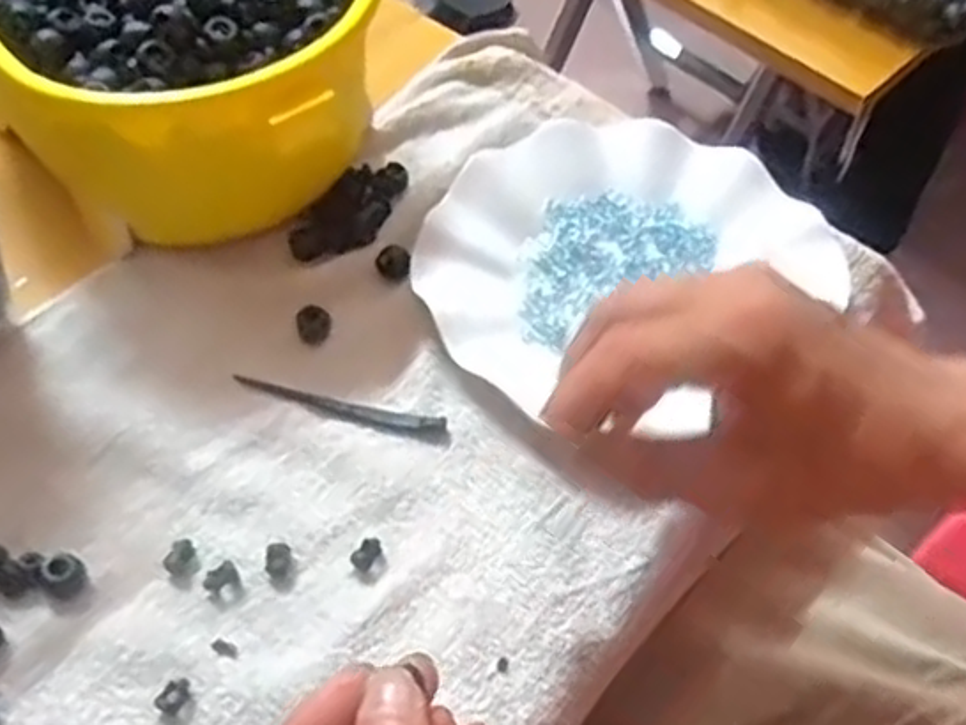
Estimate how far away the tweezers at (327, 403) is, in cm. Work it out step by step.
Opposite edges: (239, 382), (447, 426)
Real span across the view ≈ 8.8 cm
Span in the image = √((447 − 239)² + (426 − 382)²) = 213 px
Focal length ≈ 1050 px
Distance = focal length × real span ÷ span in the image = 1050 × 8.8 ÷ 213 = 43.4 cm
